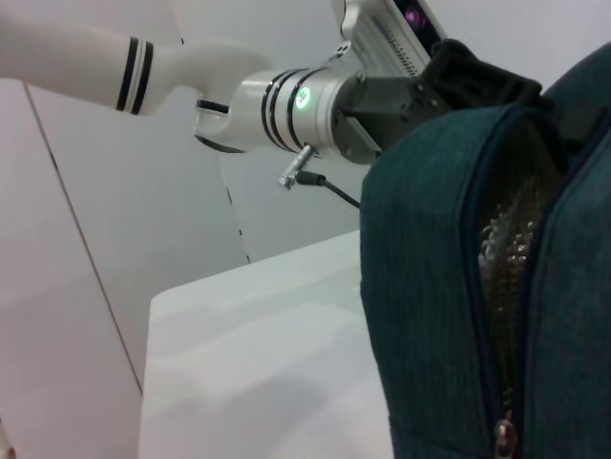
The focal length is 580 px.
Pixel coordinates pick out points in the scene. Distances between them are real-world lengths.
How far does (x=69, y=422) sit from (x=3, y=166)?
0.711 meters

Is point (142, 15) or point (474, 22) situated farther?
point (142, 15)

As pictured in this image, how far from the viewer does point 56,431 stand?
1608 mm

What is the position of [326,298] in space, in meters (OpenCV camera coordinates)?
(0.014, 0.067, 0.570)

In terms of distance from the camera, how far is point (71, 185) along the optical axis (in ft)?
4.825

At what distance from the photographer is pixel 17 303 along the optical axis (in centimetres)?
151.0

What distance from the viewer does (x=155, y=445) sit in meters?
0.387

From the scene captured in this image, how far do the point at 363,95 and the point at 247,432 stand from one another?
0.225 m

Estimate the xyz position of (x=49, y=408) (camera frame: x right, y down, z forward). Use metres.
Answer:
(-0.715, 0.483, 1.589)

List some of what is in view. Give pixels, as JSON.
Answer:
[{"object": "zipper", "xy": [505, 437]}]

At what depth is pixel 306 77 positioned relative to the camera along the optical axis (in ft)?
1.202

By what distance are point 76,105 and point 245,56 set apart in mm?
1149

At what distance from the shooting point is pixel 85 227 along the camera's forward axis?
4.915 ft

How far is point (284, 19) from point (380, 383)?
47.50 inches

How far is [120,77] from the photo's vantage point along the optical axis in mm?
418

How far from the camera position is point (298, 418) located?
0.378 m

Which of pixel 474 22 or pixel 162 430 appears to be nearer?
pixel 162 430

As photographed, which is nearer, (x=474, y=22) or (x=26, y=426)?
(x=474, y=22)
